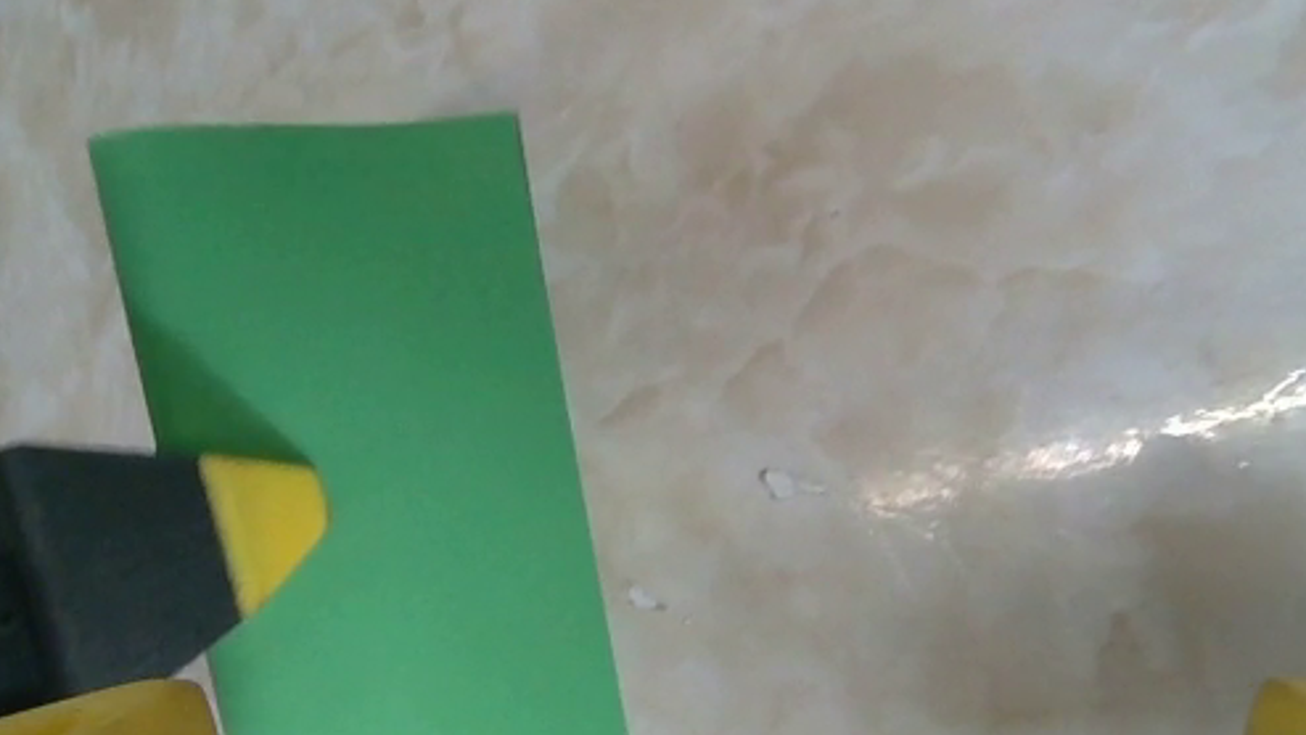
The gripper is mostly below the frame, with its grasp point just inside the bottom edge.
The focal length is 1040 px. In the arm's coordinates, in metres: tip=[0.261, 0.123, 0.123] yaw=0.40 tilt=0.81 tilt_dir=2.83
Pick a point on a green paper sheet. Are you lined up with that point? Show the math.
Green paper sheet: pixel (334, 289)
Spot straight below the gripper: (1133, 556)
Offset right in the image ≈ -0.175 m
Offset up in the image ≈ 0.056 m
Image right, in the arm's axes = (cos(yaw), sin(yaw)) = (cos(0.40), sin(0.40)) = (0.921, 0.389)
Image up, in the arm's axes = (-sin(yaw), cos(yaw)) = (-0.389, 0.921)
Move = offset right · image right + offset up · image up = -0.175 · (0.921, 0.389) + 0.056 · (-0.389, 0.921) = (-0.183, -0.016) m
Target = tip + move = (0.261, 0.123) + (-0.183, -0.016) = (0.078, 0.107) m
Distance to move = √((-0.183)² + (-0.016)²) = 0.184 m
Lined up (within 0.02 m)? 0.184 ≥ 0.02, so no
